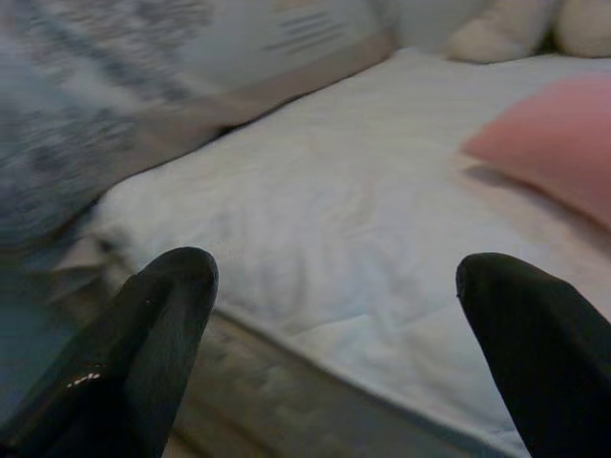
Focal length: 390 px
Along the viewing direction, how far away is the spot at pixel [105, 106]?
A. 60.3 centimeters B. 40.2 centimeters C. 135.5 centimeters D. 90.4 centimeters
A.
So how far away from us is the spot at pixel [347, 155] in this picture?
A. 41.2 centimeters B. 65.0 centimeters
B.
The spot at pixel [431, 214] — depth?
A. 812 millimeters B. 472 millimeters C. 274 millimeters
B.
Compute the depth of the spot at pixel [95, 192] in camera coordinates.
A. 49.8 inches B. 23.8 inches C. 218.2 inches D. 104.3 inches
B.
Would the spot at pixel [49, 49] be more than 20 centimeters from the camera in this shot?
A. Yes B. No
A.
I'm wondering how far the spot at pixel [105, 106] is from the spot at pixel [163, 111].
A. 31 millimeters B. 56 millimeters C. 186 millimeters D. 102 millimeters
D.
